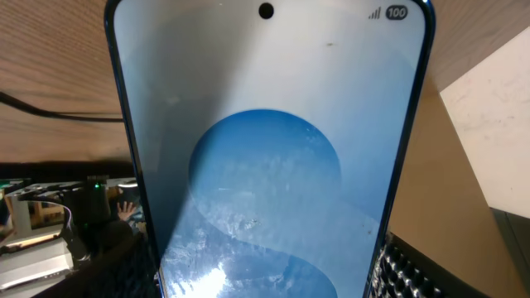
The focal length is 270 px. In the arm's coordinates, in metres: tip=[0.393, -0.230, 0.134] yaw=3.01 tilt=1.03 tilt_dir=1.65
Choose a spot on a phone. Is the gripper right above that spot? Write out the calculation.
Phone: at (269, 85)
Where the gripper would land: (264, 244)
Offset right in the image ~ 0.016 m
Offset up in the image ~ 0.036 m
Image right, in the arm's axes = (cos(yaw), sin(yaw)) = (cos(3.01), sin(3.01)) = (-0.991, 0.131)
Image up, in the arm's axes = (-sin(yaw), cos(yaw)) = (-0.131, -0.991)
Move = offset right * image right + offset up * image up = 0.016 * (-0.991, 0.131) + 0.036 * (-0.131, -0.991) = (-0.021, -0.034) m
Goal = tip + move = (0.393, -0.230) + (-0.021, -0.034) = (0.372, -0.264) m
Distance to move = sqrt((-0.021)**2 + (-0.034)**2) = 0.040 m
Lined up (within 0.02 m)? 0.040 >= 0.02, so no
